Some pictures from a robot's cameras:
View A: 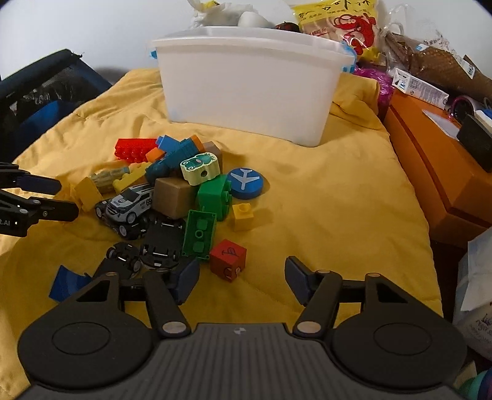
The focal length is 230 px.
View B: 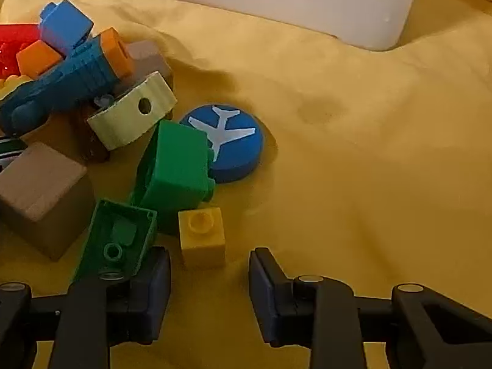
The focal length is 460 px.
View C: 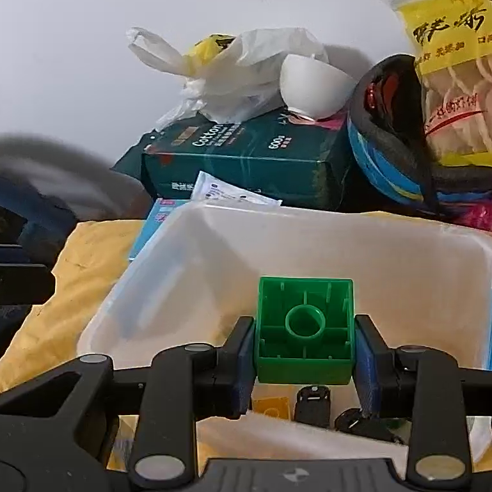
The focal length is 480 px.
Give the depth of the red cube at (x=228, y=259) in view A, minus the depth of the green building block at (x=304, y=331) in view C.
25 mm
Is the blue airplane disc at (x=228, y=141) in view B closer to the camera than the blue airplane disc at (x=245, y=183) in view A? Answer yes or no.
Yes
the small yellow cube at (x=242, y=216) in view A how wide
16 mm
